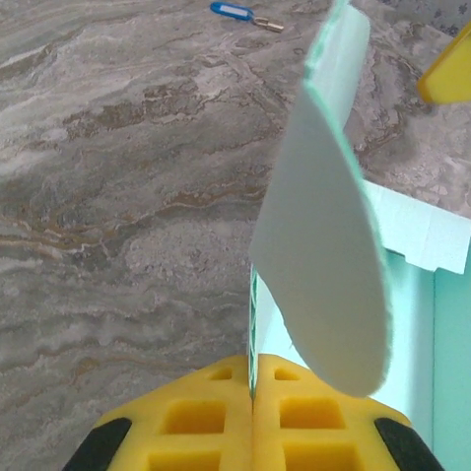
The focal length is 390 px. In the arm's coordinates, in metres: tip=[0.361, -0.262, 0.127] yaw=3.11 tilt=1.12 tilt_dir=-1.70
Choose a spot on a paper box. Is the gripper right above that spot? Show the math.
Paper box: pixel (351, 254)
Where the gripper would land: (250, 380)
Error right in the picture ~ 0.004 m
Error up in the picture ~ 0.002 m
Picture right, in the arm's axes = (cos(yaw), sin(yaw)) = (cos(3.11), sin(3.11)) = (-1.000, 0.032)
Picture up, in the arm's axes = (-sin(yaw), cos(yaw)) = (-0.032, -1.000)
Move = error right * picture right + error up * picture up = 0.004 * (-1.000, 0.032) + 0.002 * (-0.032, -1.000) = (-0.004, -0.002) m
New position = tip + move = (0.361, -0.262) + (-0.004, -0.002) = (0.357, -0.264) m
Length of the move = sqrt((-0.004)**2 + (-0.002)**2) = 0.004 m
Lined up (within 0.02 m)? 0.004 < 0.02, so yes
